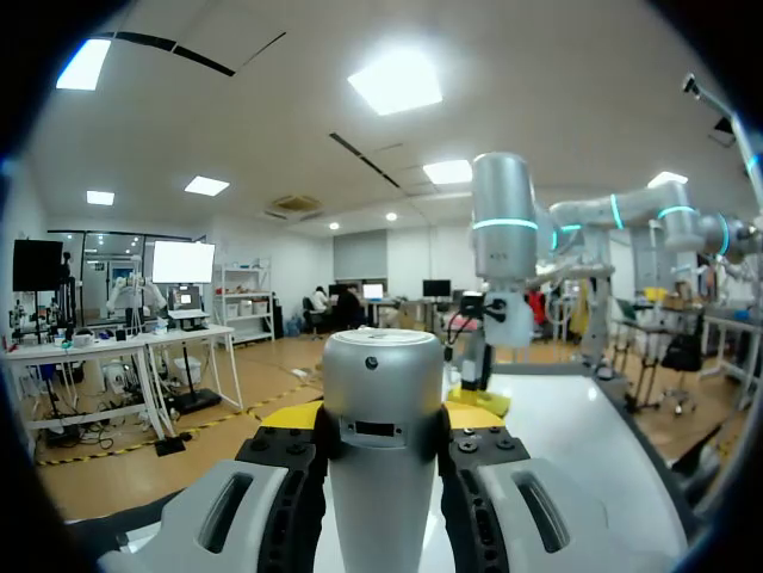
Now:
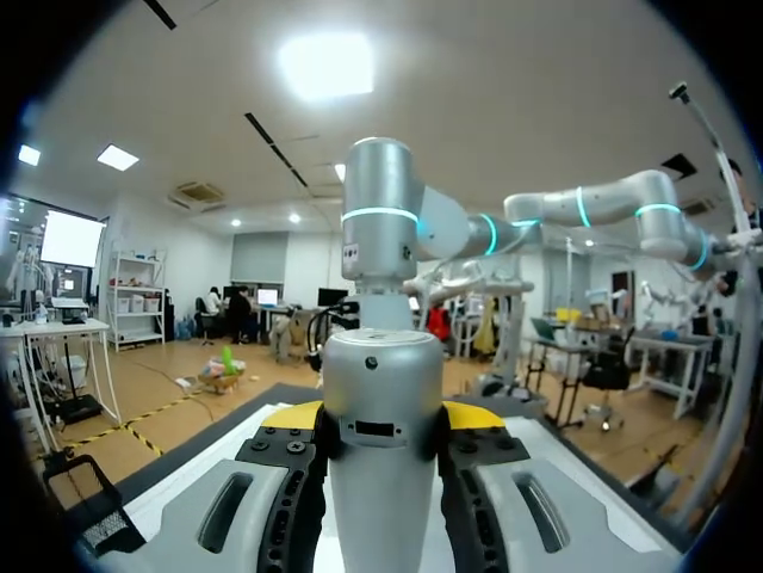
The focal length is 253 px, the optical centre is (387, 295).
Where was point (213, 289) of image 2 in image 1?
[319, 288]
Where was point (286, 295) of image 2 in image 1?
[391, 288]
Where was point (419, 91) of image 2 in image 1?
[483, 93]
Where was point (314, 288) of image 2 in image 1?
[417, 280]
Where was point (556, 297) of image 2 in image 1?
[644, 275]
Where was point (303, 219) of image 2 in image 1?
[400, 216]
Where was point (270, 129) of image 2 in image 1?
[356, 144]
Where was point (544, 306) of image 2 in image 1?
[634, 284]
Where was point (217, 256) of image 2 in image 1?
[319, 257]
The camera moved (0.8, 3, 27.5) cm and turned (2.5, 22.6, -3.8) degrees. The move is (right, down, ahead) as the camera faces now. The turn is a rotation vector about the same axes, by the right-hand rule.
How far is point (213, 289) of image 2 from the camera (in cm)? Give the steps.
Same point in image 1: (319, 288)
Lens distortion: too large to triangulate
Depth by eye ≈ 452.0 cm
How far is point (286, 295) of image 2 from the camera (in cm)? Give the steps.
Same point in image 1: (391, 288)
Lens distortion: small
With the camera's turn undone = (391, 288) rotated by (-2.5, -22.6, 3.8) degrees = (287, 296)
Parallax in x = 287 − 286 = 1 px, too small to triangulate
Depth by eye ≈ 484.1 cm
